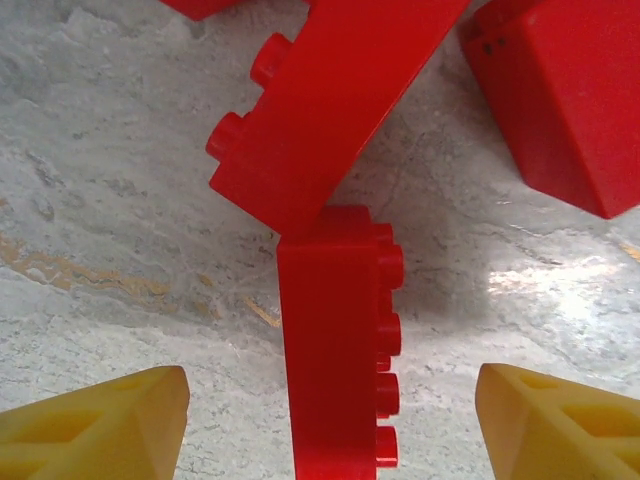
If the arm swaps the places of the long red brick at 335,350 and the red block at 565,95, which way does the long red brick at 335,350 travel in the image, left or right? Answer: right
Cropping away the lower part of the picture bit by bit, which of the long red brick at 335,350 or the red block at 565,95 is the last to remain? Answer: the red block
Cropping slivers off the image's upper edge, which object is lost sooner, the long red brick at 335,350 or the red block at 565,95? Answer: the red block
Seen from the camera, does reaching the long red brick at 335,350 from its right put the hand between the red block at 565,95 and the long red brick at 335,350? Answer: yes
